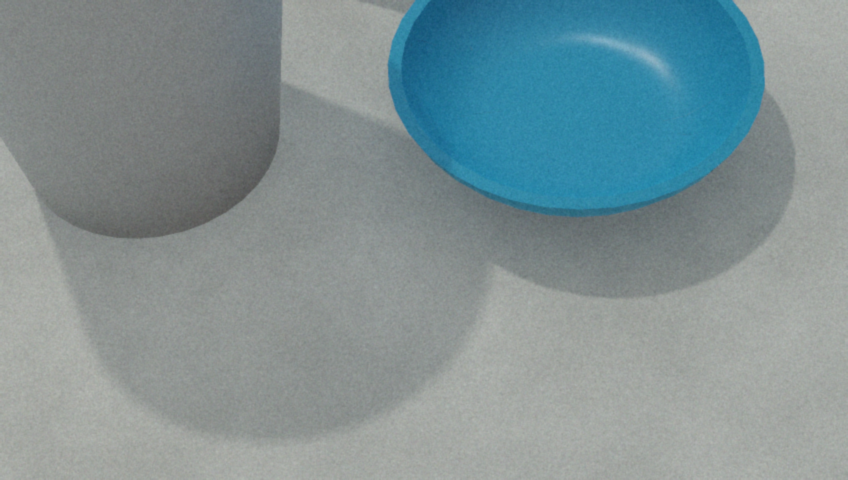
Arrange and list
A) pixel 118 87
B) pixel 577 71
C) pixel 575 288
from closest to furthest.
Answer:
1. pixel 118 87
2. pixel 575 288
3. pixel 577 71

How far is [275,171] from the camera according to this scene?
1.092 feet

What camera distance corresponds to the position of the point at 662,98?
1.102ft

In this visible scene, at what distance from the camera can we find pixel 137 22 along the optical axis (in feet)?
0.859

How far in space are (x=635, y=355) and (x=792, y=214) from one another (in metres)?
0.051

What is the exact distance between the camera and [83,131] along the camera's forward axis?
287 millimetres

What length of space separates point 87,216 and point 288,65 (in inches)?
2.57

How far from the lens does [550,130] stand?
332mm

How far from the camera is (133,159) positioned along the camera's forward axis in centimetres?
29.6

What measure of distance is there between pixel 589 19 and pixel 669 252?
2.61 inches

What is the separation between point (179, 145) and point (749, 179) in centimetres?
12.5

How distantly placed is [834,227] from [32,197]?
0.177 m

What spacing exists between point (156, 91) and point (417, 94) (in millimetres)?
68

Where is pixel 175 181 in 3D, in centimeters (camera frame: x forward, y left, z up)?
(30.6, 5.2, 1.2)

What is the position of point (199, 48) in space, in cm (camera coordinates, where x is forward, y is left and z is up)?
(27.6, 4.2, 3.6)

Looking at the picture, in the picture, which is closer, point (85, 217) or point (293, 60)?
point (85, 217)

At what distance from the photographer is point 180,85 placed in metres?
0.282

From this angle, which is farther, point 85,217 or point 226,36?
point 85,217

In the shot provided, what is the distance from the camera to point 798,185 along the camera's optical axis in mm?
324

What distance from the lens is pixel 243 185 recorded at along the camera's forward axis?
0.324m

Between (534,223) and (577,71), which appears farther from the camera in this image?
(577,71)

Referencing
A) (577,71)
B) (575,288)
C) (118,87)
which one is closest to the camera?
(118,87)

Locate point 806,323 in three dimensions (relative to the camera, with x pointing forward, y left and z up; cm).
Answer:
(30.2, -7.9, -1.7)
